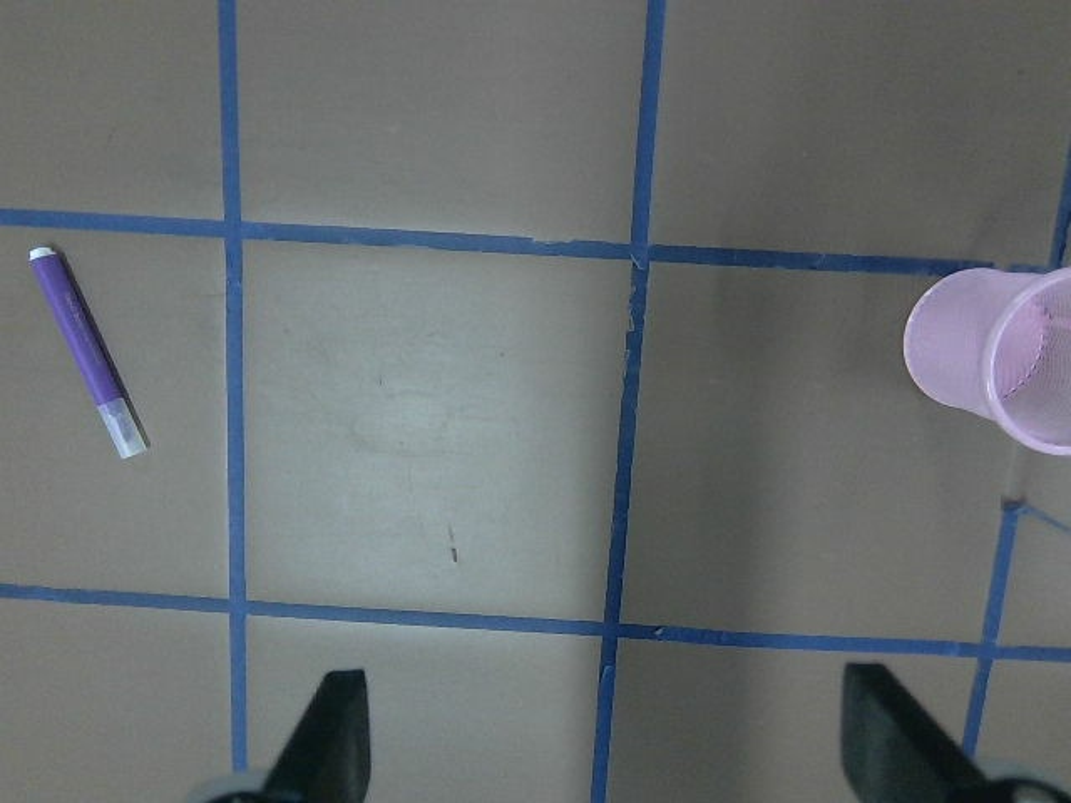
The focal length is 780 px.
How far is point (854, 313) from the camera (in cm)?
45.7
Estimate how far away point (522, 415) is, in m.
0.475
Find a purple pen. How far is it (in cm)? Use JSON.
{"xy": [46, 263], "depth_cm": 45.4}
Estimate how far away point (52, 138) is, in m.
0.452
